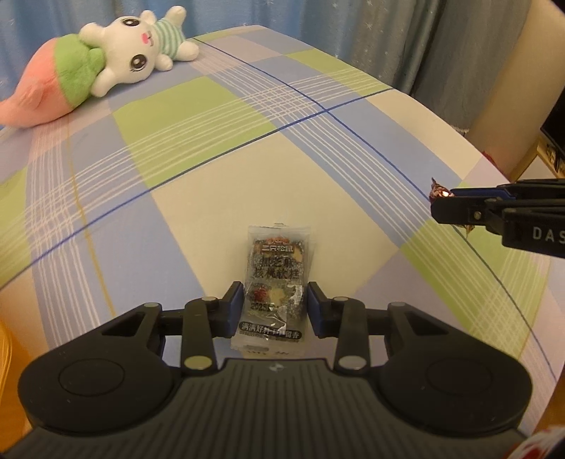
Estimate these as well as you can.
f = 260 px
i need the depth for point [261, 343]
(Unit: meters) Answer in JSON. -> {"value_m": 0.138}
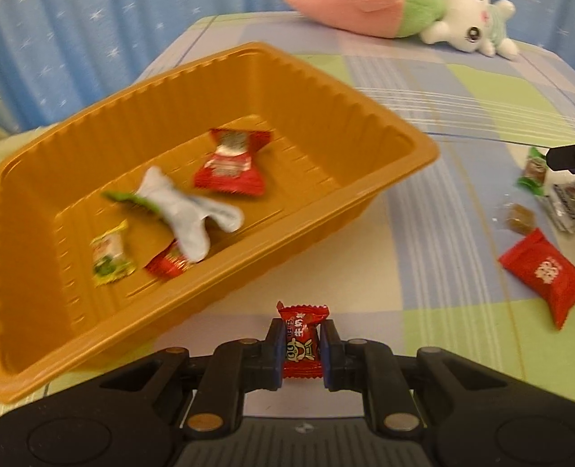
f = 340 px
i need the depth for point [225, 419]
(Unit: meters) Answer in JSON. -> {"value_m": 0.060}
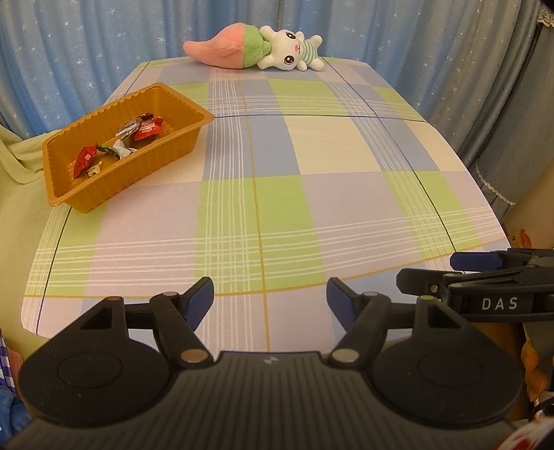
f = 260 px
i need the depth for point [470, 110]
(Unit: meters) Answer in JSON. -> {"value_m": 0.970}
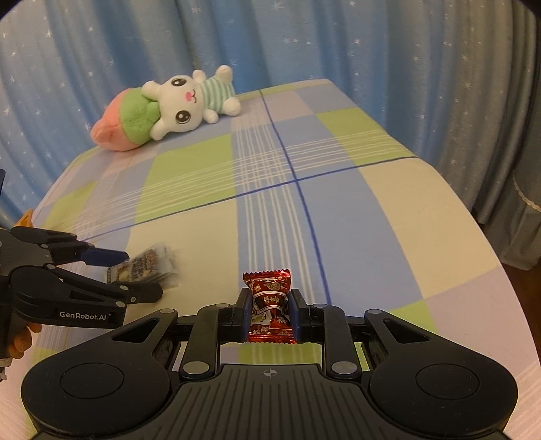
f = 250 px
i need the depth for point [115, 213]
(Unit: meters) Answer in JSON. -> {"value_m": 0.332}
